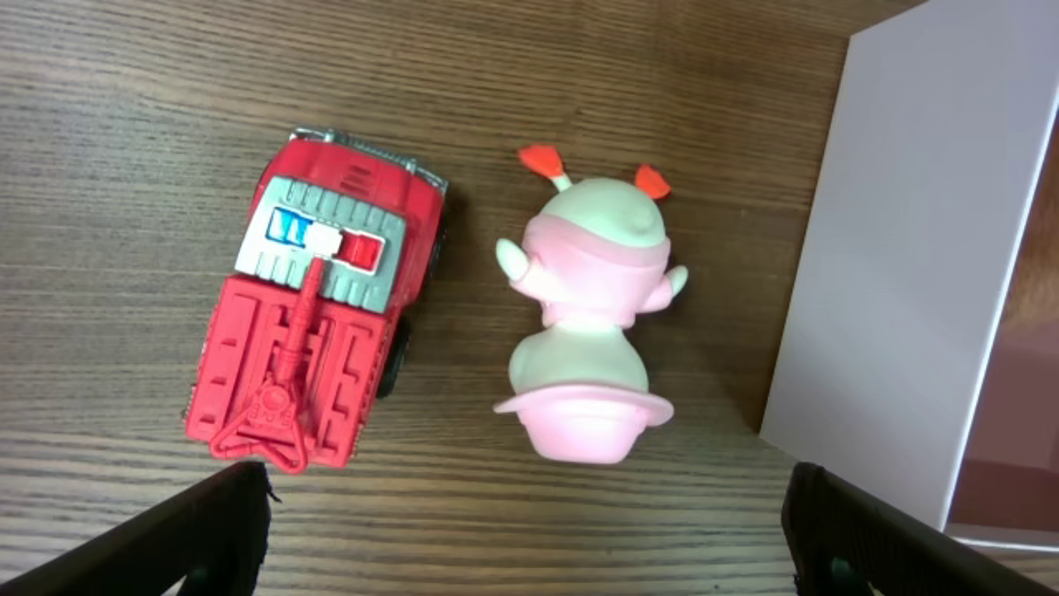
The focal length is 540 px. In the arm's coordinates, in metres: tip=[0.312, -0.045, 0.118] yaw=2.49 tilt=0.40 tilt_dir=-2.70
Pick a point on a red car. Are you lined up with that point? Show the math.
Red car: at (306, 336)
Going straight down, the gripper lands at: (466, 348)
Gap right in the image ≈ -0.048 m
Gap up in the image ≈ 0.017 m
Image right, in the arm's axes = (cos(yaw), sin(yaw)) = (cos(2.49), sin(2.49)) = (-0.795, 0.606)
Image up, in the arm's axes = (-sin(yaw), cos(yaw)) = (-0.606, -0.795)
Move = gap right * image right + gap up * image up = -0.048 * (-0.795, 0.606) + 0.017 * (-0.606, -0.795) = (0.028, -0.043) m
Target = tip + move = (0.312, -0.045) + (0.028, -0.043) = (0.340, -0.088) m
Length of the move = sqrt(0.028^2 + (-0.043)^2) = 0.051 m
Lined up (within 0.02 m)? 0.051 >= 0.02, so no
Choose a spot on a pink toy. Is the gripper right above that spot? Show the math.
Pink toy: at (586, 265)
Going straight down, the gripper lands at: (466, 348)
Gap right in the image ≈ 0.038 m
Gap up in the image ≈ 0.036 m
Image right, in the arm's axes = (cos(yaw), sin(yaw)) = (cos(2.49), sin(2.49)) = (-0.795, 0.606)
Image up, in the arm's axes = (-sin(yaw), cos(yaw)) = (-0.606, -0.795)
Move = gap right * image right + gap up * image up = 0.038 * (-0.795, 0.606) + 0.036 * (-0.606, -0.795) = (-0.052, -0.006) m
Target = tip + move = (0.312, -0.045) + (-0.052, -0.006) = (0.260, -0.051) m
Length of the move = sqrt((-0.052)^2 + (-0.006)^2) = 0.052 m
Lined up (within 0.02 m)? 0.052 >= 0.02, so no
